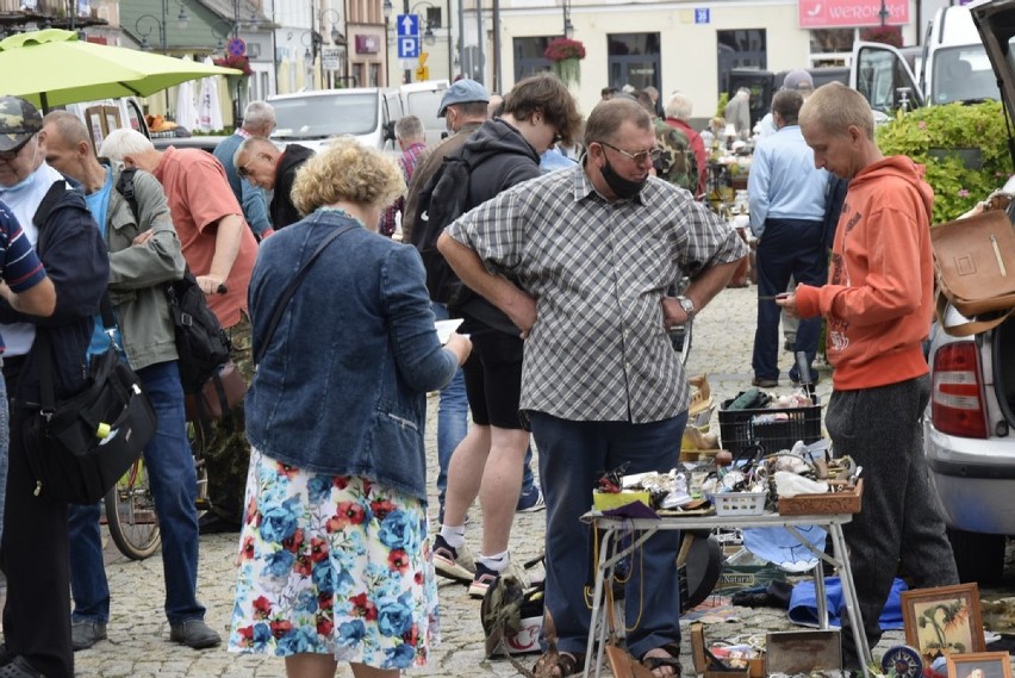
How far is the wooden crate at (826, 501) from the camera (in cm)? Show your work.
Edge pixels: (776, 502), (862, 497)
Real size ~ 23.5 cm
Size in pixels = sqrt((862 - 776)**2 + (502 - 497)**2) = 86 px
Focal length ~ 2790 px
Distance = focal length * real size / size in pixels = 2790 * 23.5 / 86 = 762.4 cm
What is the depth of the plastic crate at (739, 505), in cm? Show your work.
Edge pixels: (713, 504), (765, 503)
Real size ~ 14.7 cm
Size in pixels = sqrt((765 - 713)**2 + (504 - 503)**2) = 52 px
Distance = focal length * real size / size in pixels = 2790 * 14.7 / 52 = 788.7 cm
